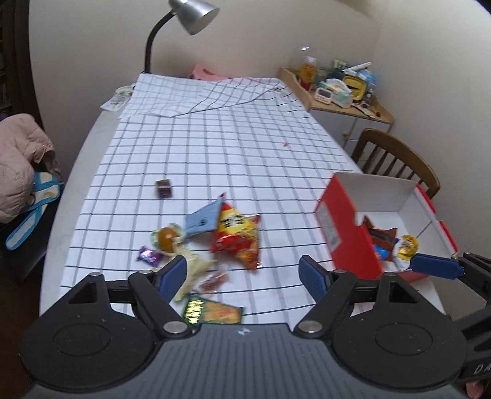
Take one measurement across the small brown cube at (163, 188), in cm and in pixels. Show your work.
Physical size ~ 3.8 cm
Opposite edges: (162, 179), (165, 198)
Size in pixels = sqrt((165 - 162)**2 + (198 - 179)**2) = 19 px
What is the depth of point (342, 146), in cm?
106.6
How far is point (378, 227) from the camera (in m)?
0.474
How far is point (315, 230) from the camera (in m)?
0.440
